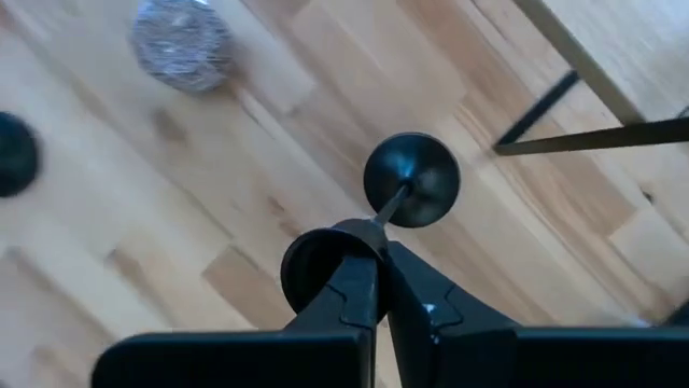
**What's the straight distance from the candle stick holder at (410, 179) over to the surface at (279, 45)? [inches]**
6.0 in

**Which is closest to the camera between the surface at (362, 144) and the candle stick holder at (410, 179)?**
the candle stick holder at (410, 179)

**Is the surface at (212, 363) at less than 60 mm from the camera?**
yes

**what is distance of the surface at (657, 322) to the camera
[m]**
0.305 m

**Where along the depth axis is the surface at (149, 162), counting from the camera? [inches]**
10.9 in

